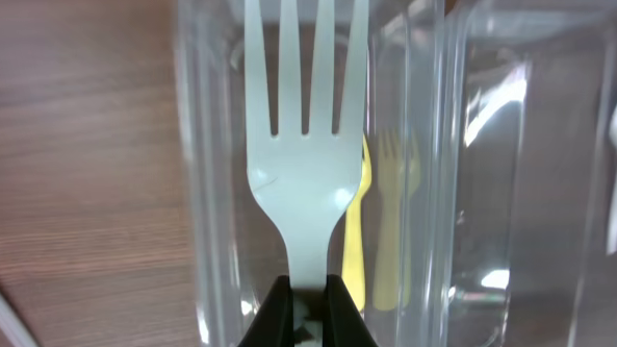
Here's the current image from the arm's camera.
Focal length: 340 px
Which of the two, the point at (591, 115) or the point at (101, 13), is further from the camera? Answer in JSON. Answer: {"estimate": "point at (591, 115)"}
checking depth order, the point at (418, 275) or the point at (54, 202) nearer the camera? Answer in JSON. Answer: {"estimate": "point at (54, 202)"}
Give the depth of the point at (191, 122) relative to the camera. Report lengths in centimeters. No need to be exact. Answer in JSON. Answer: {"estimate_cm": 26}
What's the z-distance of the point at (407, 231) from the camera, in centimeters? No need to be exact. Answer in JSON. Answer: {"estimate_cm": 29}
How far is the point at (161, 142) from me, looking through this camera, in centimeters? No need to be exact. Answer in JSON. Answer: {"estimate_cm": 26}
